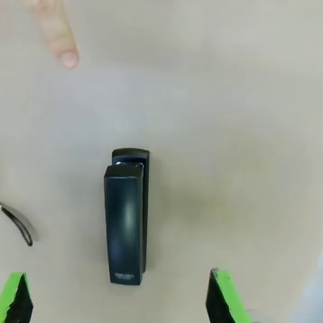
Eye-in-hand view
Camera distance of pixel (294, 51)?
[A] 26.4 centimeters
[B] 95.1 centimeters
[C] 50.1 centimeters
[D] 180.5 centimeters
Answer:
A
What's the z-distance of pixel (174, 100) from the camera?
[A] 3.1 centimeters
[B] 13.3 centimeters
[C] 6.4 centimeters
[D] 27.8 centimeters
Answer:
D
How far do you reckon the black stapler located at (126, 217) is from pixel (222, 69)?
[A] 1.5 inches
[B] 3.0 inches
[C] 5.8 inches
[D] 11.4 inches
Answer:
C
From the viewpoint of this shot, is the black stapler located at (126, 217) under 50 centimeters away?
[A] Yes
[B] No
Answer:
A
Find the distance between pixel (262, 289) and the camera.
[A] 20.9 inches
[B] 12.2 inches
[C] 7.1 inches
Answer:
B
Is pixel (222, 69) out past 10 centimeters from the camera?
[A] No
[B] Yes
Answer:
B
